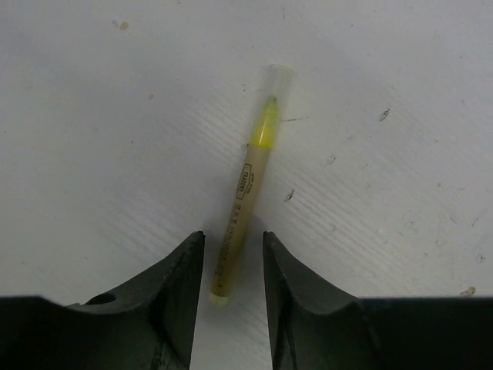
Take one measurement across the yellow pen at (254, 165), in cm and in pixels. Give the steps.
Physical span ≈ 12.4 cm
Edges: (218, 305), (281, 66)
Apparent span = √((281 − 218)² + (305 − 66)²) = 247 px
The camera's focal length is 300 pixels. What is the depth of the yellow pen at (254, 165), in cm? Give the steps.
Depth = focal length × physical span ÷ apparent span = 300 × 12.4 ÷ 247 = 15.1 cm
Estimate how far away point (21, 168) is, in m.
0.15
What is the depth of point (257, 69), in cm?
14.8
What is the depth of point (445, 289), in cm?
15.3
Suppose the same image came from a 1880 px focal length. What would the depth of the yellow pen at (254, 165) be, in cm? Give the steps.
Depth = focal length × physical span ÷ apparent span = 1880 × 12.4 ÷ 247 = 94.4 cm
